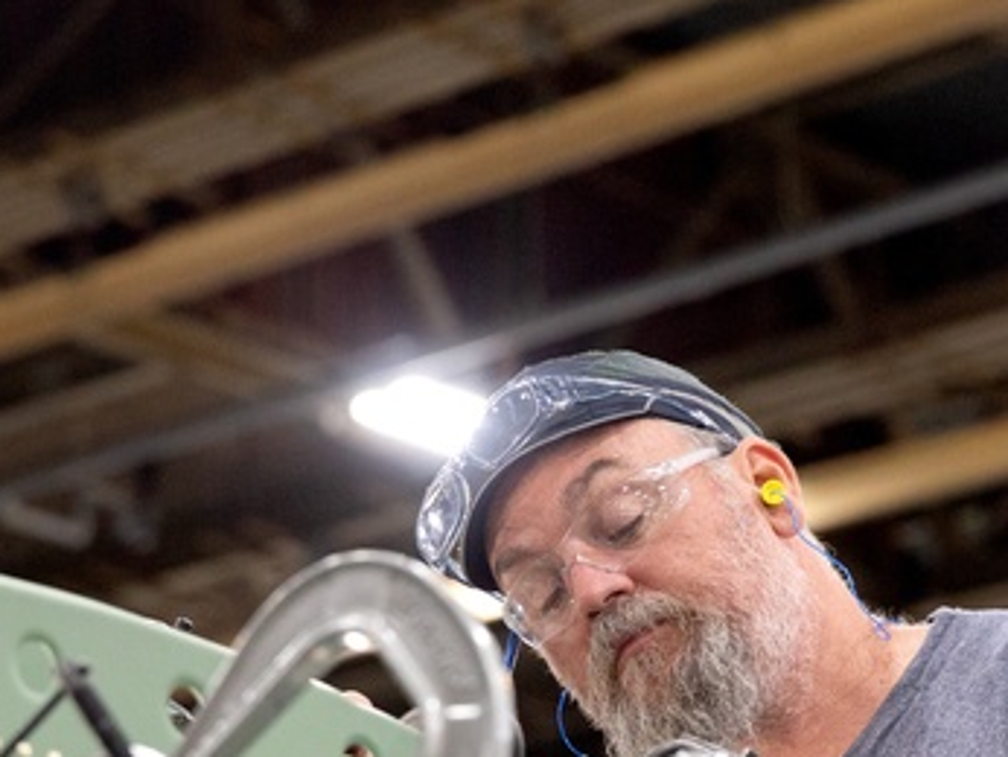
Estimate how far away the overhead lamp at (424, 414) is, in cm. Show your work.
Edge pixels: (352, 393), (471, 432)
Physical size ≈ 28.5 cm
Size in the image = √((471 − 352)² + (432 − 393)²) = 125 px
Focal length ≈ 3590 px
Distance from the camera = focal length × physical size ÷ size in the image = 3590 × 28.5 ÷ 125 = 818.5 cm
